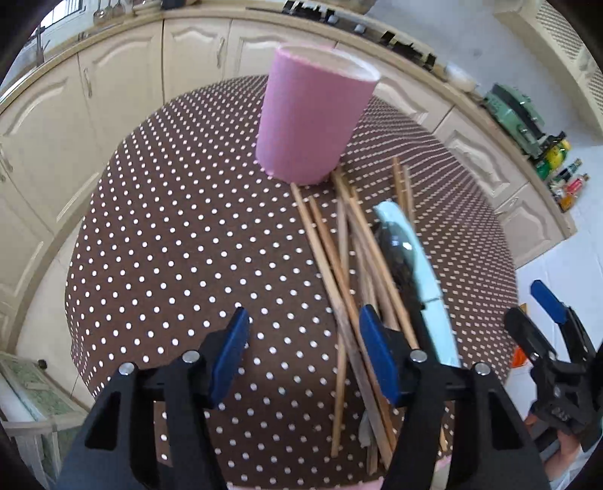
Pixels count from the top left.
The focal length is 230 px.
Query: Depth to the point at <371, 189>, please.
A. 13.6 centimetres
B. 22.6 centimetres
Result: B
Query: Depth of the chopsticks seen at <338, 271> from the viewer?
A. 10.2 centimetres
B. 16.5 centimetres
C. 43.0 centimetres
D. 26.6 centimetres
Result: B
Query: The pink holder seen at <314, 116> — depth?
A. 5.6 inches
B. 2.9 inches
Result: A
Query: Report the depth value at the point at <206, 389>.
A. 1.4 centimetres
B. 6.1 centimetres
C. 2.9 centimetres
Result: B
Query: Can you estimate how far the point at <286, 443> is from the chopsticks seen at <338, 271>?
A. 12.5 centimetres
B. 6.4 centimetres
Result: A
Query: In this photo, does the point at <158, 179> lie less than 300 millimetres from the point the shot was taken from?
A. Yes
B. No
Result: A
